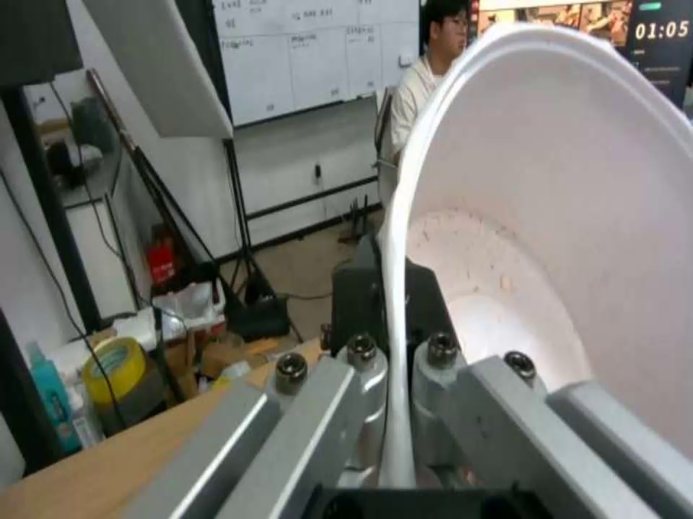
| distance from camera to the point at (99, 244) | 4.8 ft |
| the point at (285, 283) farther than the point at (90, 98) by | 2.1 ft |
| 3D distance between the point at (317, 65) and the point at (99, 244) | 5.9 ft |
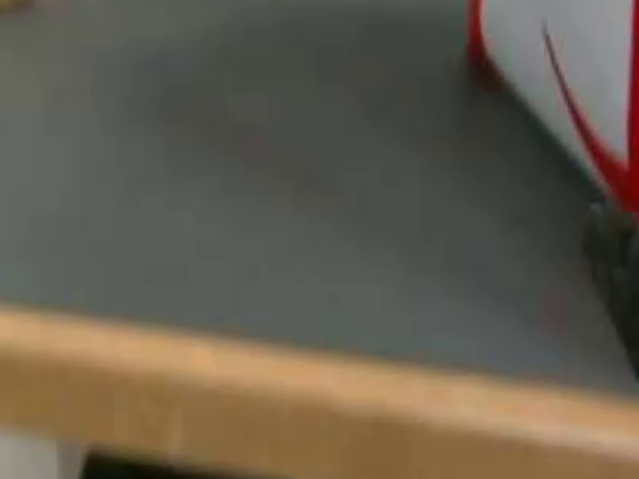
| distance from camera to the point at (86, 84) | 1.2 ft |
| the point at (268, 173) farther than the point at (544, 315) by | 0.2 ft |
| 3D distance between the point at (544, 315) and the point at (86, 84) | 0.8 ft |
